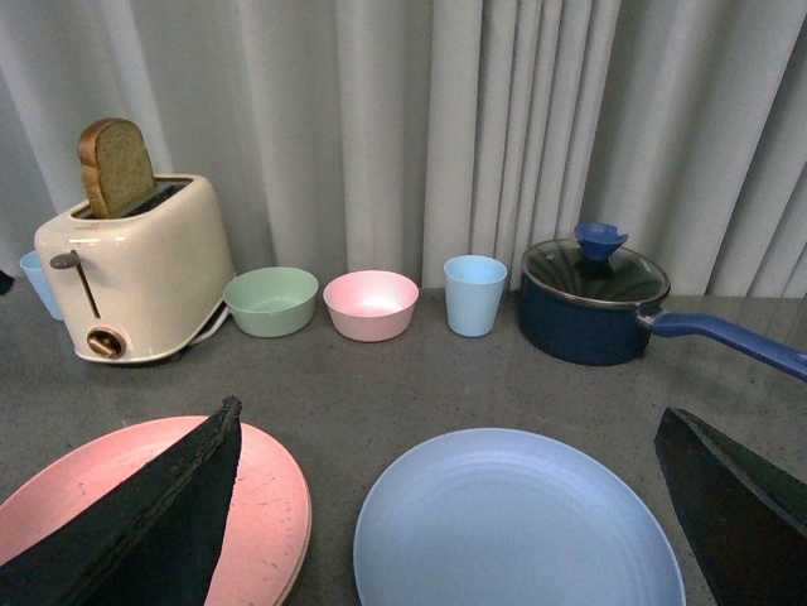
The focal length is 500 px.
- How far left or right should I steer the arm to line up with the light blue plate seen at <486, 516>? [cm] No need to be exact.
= right by 6
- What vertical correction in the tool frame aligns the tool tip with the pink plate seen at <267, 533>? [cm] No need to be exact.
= down by 26
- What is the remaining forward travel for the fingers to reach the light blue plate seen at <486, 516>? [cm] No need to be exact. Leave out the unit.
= 18
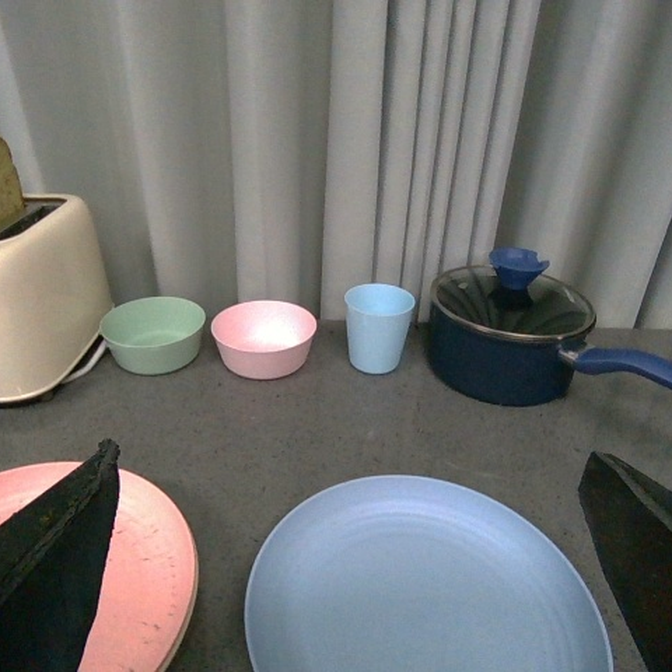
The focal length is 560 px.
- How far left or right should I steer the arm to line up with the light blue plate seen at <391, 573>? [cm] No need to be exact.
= right by 6
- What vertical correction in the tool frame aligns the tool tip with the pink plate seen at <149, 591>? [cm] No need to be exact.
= down by 26
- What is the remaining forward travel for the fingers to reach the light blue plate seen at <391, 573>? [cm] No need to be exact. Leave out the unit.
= 19
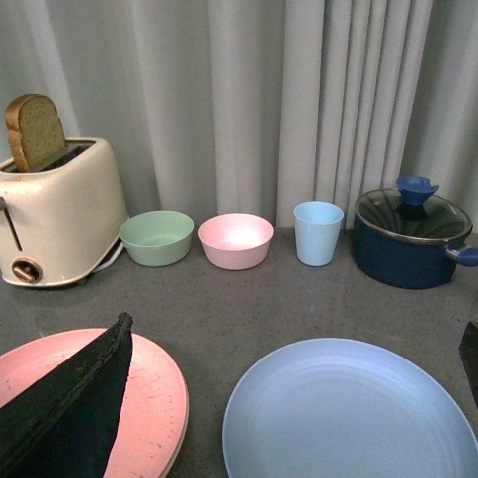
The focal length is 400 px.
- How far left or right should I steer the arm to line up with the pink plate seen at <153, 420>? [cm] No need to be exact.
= left by 11
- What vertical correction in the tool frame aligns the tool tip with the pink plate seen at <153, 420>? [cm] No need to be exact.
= down by 26
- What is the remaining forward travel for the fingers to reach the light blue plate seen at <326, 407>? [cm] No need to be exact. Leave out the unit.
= 19
